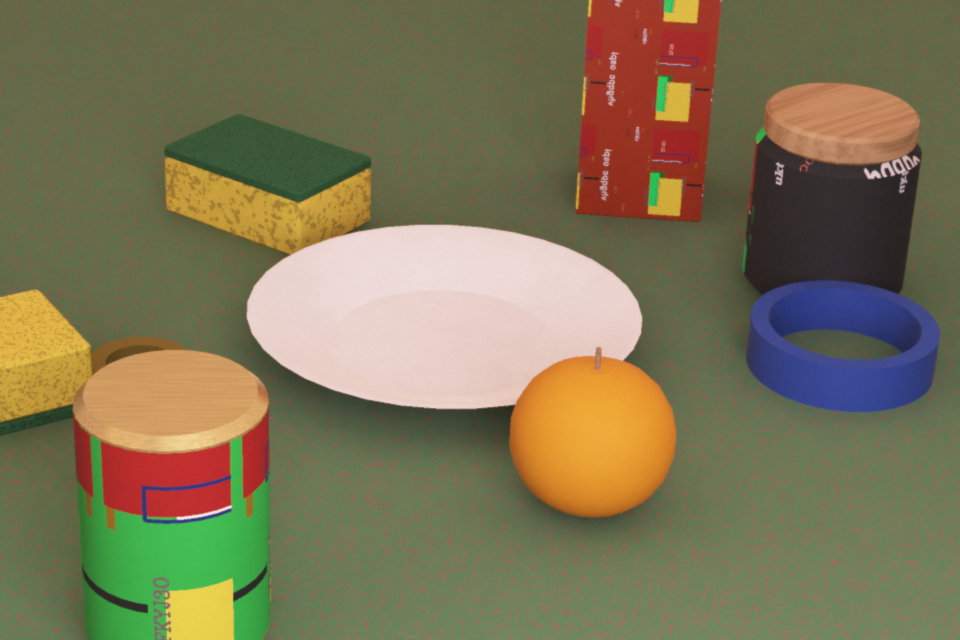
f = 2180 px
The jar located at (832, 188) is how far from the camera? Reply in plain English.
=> Depth: 43.5 inches.
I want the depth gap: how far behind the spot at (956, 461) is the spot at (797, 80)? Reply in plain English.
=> My estimate is 16.7 inches.
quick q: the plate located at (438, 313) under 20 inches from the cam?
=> no
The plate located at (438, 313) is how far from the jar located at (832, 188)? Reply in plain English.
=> That's roughly 8.3 inches.
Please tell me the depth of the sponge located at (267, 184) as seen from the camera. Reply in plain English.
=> Approximately 46.1 inches.
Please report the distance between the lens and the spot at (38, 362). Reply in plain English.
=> About 39.4 inches.
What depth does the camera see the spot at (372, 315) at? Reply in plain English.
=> 44.0 inches, roughly.
